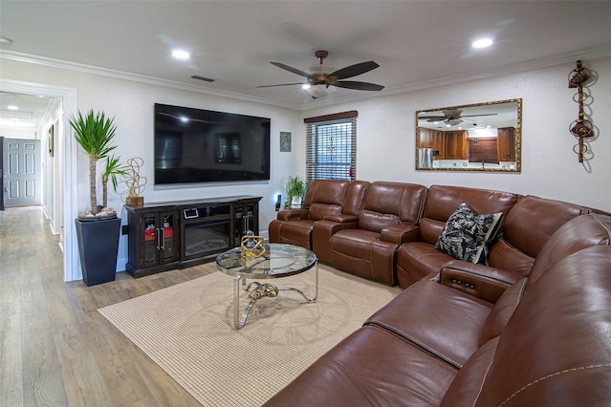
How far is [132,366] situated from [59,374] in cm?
42

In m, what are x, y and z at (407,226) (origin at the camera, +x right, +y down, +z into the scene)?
(1.19, 0.27, 3.71)

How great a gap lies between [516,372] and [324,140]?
5.18m

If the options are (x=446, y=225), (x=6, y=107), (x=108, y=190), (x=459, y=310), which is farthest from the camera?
(x=6, y=107)

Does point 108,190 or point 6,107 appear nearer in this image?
point 108,190

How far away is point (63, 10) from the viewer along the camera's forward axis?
7.51ft

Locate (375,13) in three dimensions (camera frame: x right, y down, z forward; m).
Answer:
(0.51, -1.37, 2.31)

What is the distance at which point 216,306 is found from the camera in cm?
297

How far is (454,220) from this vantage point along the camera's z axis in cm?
313

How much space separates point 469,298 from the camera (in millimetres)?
1977

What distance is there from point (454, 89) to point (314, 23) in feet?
7.74

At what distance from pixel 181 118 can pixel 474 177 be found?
12.7 feet

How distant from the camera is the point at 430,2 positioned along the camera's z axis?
7.06ft

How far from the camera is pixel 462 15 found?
2.34 m

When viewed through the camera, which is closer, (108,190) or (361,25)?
(361,25)

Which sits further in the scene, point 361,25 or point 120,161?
point 120,161

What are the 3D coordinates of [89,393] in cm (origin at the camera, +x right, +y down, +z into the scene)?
(-124, 109, 184)

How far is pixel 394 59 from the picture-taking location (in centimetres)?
332

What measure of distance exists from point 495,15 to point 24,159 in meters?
11.5

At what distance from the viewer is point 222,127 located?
485cm

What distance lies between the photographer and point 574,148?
317 centimetres

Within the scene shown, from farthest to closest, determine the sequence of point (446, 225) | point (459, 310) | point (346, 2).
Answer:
point (446, 225) → point (346, 2) → point (459, 310)

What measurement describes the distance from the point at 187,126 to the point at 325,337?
3.41m
